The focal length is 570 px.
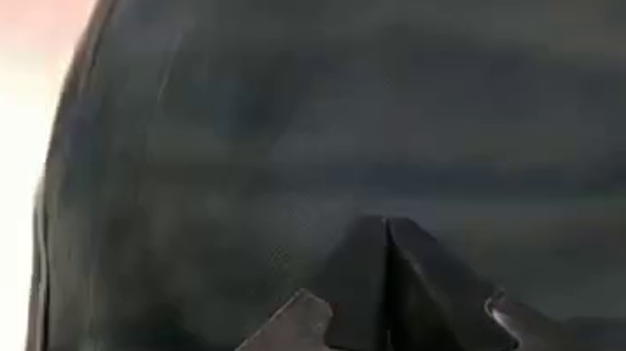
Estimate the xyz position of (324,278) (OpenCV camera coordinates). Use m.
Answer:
(0.002, 0.014, 0.079)

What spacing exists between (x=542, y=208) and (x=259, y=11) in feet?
0.37

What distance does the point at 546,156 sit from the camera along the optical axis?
17.3 centimetres

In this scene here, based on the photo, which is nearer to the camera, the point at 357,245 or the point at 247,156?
the point at 357,245

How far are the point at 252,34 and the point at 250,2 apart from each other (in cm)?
1.2

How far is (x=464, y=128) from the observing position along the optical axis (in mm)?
178

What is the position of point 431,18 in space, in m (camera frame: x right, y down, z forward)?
(0.040, -0.053, 0.186)

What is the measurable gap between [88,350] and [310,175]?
8.1cm

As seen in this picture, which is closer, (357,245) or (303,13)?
(357,245)

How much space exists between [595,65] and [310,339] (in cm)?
15.7

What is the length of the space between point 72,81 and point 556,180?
16.3 cm

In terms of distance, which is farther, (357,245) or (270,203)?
(270,203)

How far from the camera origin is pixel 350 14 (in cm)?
19.0

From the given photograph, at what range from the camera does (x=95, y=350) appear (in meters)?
0.16

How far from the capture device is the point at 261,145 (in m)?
0.18

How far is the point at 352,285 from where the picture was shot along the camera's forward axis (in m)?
0.08

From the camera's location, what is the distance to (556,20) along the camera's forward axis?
183 mm

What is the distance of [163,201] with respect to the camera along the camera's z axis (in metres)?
0.18

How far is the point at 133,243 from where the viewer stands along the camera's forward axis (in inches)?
6.87

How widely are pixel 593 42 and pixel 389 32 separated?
6.7 cm

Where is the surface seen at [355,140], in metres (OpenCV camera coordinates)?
(0.014, -0.011, 0.181)
